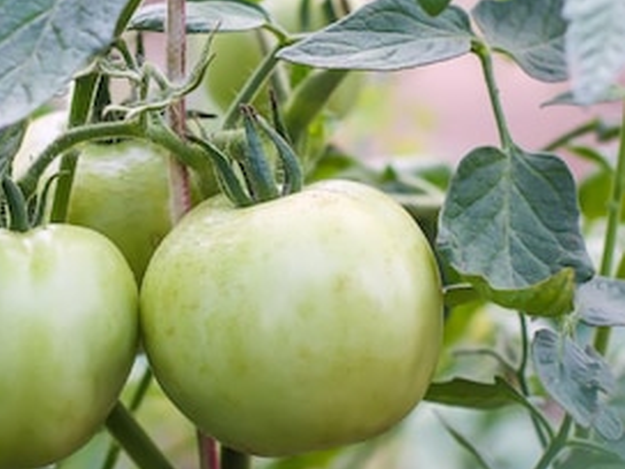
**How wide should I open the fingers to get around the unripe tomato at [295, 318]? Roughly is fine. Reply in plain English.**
roughly 7 cm

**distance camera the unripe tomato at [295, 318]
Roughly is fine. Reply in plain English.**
54 cm or so.

